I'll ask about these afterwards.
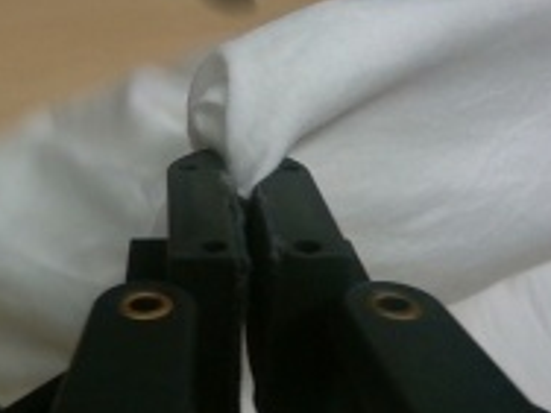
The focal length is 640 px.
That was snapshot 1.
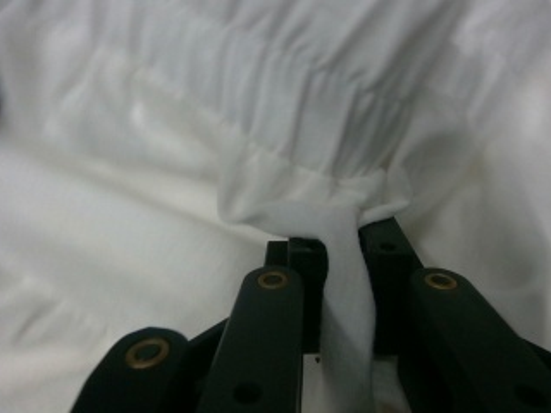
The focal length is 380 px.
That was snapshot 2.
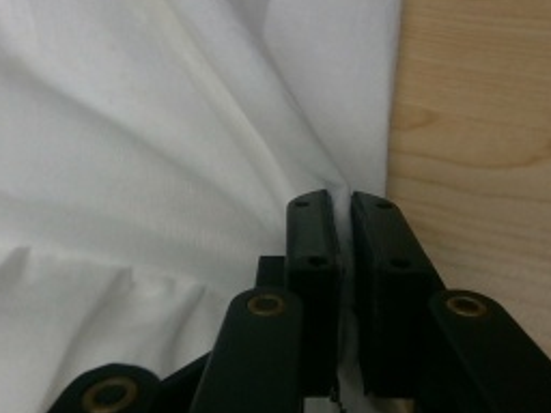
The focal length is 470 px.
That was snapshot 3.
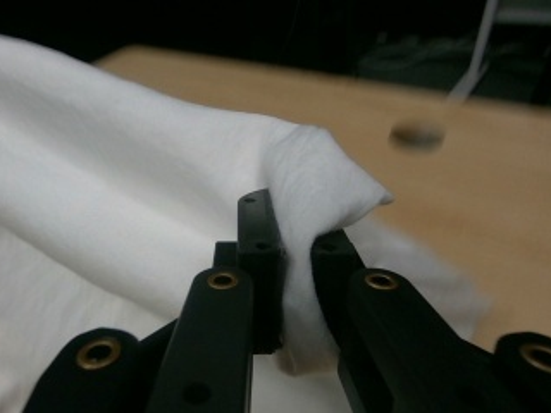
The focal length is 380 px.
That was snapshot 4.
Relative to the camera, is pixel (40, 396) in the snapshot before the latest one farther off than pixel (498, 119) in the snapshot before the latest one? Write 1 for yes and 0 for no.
0
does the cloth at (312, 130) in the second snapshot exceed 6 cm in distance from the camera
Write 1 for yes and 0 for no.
1
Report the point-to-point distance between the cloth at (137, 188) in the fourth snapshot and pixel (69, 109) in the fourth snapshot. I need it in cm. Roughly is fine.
4 cm
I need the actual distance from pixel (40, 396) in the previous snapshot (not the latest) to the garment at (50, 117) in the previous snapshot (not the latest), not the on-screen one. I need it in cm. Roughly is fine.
8 cm
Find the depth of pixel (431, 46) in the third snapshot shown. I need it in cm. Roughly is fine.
15 cm
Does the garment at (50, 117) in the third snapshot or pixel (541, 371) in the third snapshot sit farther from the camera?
the garment at (50, 117) in the third snapshot
